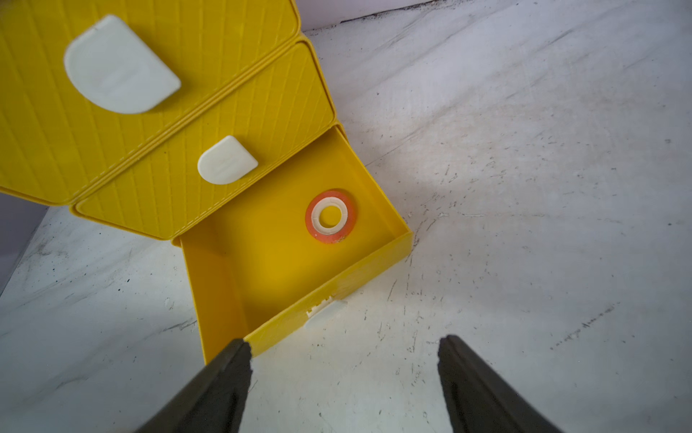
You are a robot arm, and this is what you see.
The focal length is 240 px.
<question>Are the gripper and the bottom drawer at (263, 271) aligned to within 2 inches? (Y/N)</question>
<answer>N.</answer>
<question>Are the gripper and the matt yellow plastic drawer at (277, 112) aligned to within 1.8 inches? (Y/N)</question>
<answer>N.</answer>
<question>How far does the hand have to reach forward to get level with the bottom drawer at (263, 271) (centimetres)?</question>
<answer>14.6</answer>
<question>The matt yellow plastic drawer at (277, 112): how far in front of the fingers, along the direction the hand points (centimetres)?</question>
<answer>12.9</answer>
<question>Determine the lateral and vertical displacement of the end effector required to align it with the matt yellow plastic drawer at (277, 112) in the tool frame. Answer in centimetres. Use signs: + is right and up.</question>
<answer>[-4.9, 6.9]</answer>
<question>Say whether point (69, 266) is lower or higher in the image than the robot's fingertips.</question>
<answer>Higher.</answer>
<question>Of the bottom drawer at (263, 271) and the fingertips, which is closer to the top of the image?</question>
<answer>The bottom drawer at (263, 271).</answer>
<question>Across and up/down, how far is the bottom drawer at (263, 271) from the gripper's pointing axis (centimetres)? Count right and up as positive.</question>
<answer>[-8.7, -8.5]</answer>
